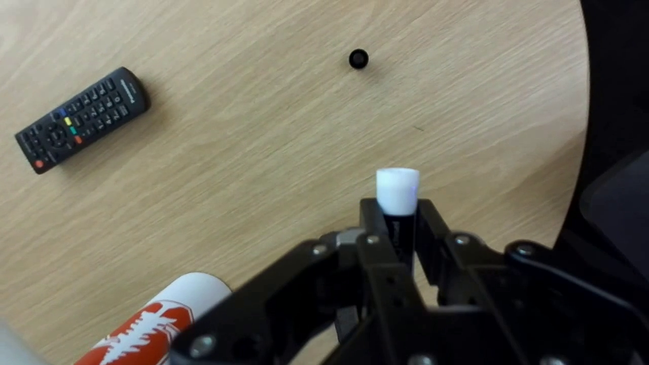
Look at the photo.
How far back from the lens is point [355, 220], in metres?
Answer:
0.405m or so.
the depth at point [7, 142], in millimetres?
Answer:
448mm.
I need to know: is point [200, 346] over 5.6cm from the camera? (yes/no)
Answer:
Yes
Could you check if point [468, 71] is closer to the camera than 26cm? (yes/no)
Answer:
No
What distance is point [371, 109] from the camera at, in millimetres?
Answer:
Close to 380mm.
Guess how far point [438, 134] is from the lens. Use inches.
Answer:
Its depth is about 14.7in.
